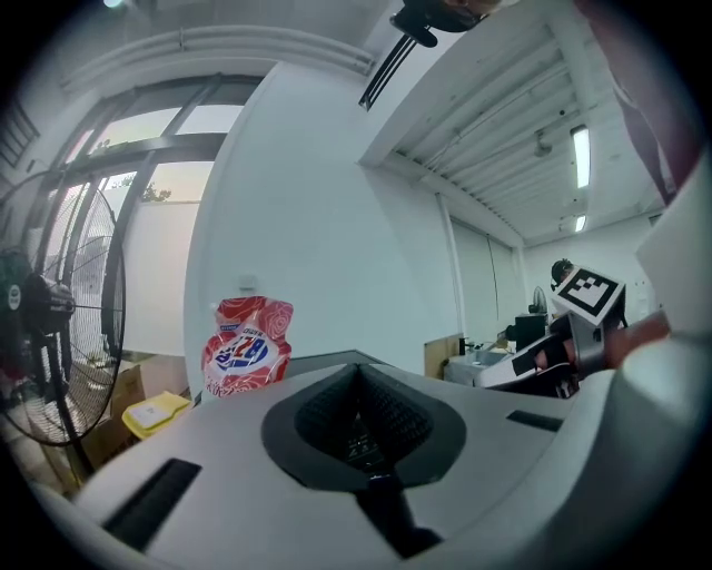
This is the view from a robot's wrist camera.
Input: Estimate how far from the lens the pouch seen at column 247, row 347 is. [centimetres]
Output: 30.5 cm
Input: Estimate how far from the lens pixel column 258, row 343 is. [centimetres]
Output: 32.6 cm
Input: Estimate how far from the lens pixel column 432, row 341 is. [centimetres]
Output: 156.6 cm
